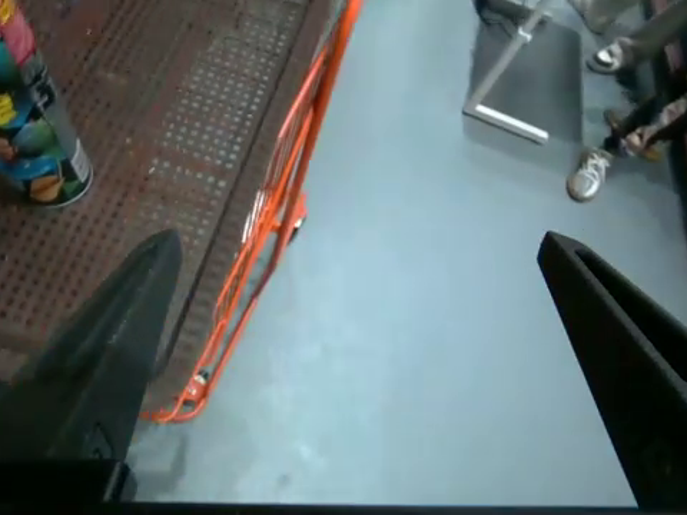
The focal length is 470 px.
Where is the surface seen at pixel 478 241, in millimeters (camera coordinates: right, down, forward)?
(398, -50, 1395)

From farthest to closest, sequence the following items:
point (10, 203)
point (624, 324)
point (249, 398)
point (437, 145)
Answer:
point (437, 145)
point (249, 398)
point (10, 203)
point (624, 324)

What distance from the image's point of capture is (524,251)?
1.425m

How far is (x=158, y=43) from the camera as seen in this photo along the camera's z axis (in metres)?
0.476

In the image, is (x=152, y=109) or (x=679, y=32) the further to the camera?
(x=679, y=32)

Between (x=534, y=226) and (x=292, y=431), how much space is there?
3.146 feet

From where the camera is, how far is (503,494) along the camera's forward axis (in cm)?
112.0

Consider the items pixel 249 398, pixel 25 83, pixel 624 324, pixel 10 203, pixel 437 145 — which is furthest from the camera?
pixel 437 145

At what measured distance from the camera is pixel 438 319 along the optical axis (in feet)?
4.117

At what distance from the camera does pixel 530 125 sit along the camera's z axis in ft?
5.303

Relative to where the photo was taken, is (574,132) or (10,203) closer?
(10,203)

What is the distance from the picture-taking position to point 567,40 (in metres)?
1.924

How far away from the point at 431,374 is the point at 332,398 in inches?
10.46

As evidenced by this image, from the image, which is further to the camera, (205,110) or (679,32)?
(679,32)

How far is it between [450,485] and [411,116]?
1.081 meters

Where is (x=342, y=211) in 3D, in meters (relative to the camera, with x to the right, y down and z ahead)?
(-0.004, -0.132, 1.307)

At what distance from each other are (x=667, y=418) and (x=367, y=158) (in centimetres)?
136.7

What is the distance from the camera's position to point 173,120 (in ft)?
1.459

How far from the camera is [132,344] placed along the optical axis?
0.089 meters

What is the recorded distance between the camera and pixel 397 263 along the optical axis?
1289 mm

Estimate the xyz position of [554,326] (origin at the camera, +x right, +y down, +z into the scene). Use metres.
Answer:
(0.596, 0.196, 1.338)

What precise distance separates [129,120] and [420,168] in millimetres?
1114

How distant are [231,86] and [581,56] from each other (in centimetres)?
190.2
